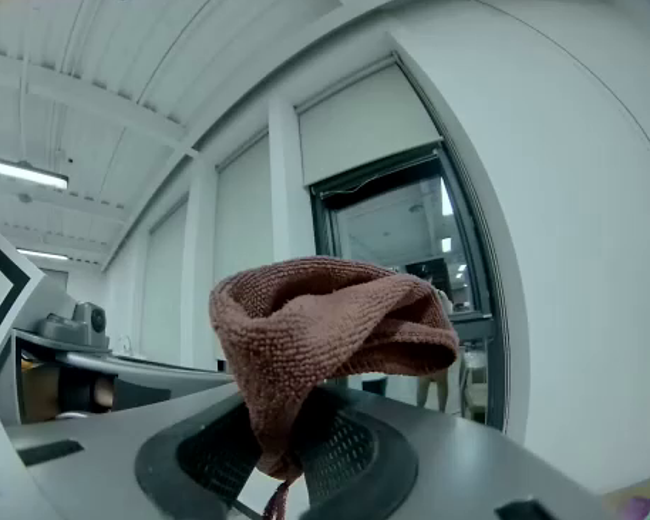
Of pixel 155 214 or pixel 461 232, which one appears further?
pixel 155 214

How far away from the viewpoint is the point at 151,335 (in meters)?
1.896

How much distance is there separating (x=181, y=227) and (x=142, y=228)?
1.182 metres

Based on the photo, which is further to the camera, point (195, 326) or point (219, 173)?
point (219, 173)

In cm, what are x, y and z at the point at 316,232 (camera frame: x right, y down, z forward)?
(-4.5, -14.8, 117.5)

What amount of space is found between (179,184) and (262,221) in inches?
53.63

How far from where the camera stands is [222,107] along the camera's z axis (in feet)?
4.407

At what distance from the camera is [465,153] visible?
0.756 metres

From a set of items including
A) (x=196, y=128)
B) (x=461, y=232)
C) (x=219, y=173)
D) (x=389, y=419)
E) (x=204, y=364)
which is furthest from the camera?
(x=219, y=173)

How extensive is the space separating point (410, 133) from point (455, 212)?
43.6cm

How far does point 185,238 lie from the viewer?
1509mm

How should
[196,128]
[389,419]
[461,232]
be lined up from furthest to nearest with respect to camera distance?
[196,128] → [461,232] → [389,419]

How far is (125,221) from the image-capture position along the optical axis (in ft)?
7.832

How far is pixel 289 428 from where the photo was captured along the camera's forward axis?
0.071m

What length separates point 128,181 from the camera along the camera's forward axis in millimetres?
1920

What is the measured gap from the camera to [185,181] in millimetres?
1879

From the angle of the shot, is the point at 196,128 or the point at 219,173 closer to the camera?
the point at 196,128

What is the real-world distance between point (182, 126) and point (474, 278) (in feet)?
8.057

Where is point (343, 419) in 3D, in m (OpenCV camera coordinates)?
(0.009, 0.058, 0.067)

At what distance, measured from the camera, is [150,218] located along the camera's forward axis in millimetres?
2291

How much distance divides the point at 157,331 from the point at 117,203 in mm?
2012

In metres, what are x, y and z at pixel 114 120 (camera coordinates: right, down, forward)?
(-1.666, -1.240, 1.107)

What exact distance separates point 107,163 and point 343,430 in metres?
3.058
